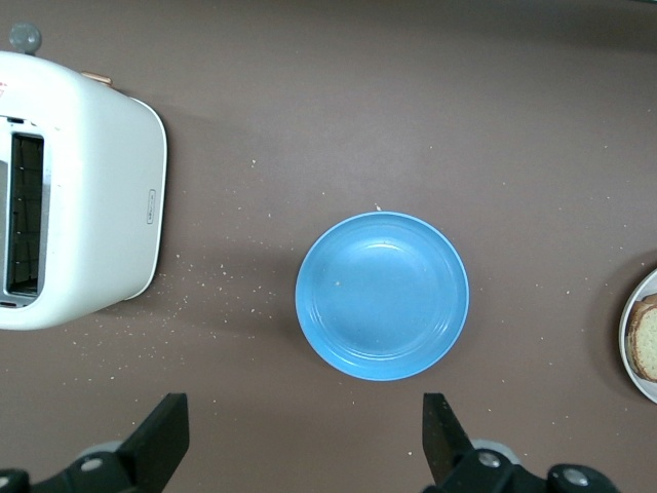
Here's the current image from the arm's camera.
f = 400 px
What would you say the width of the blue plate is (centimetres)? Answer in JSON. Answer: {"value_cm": 19.9}
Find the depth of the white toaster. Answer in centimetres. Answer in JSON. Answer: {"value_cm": 31.1}
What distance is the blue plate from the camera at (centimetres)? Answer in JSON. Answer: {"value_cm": 47.5}
